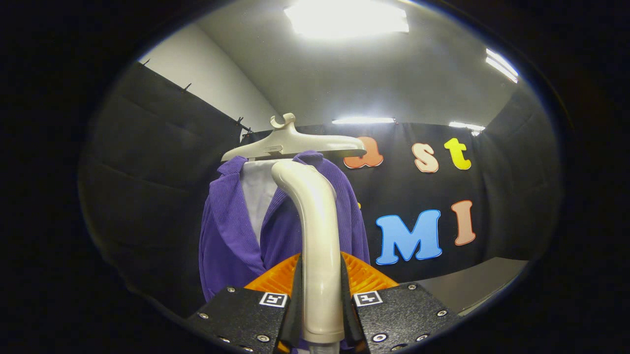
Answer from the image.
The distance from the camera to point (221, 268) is 23.7 cm.
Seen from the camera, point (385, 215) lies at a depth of 74.8 cm.
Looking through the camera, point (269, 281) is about 8.3 cm away.
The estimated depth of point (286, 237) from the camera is 24.6 cm.
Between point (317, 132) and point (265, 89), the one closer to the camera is point (317, 132).
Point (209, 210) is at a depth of 30.5 cm.
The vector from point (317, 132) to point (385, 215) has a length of 72.3 cm.
